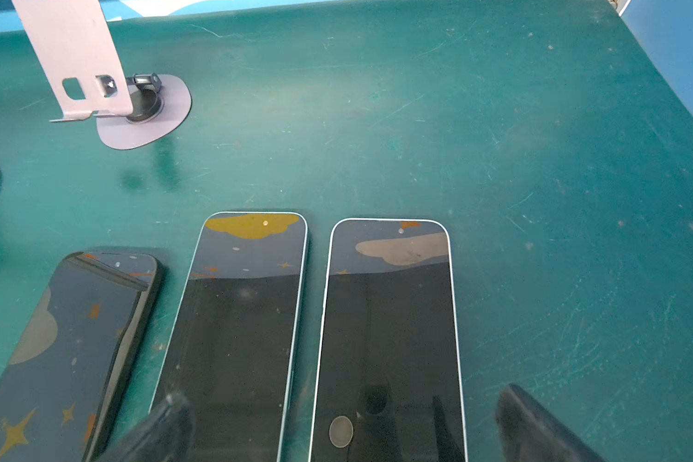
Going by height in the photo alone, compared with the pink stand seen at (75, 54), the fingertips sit lower.
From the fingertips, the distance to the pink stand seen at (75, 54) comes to 272 mm.
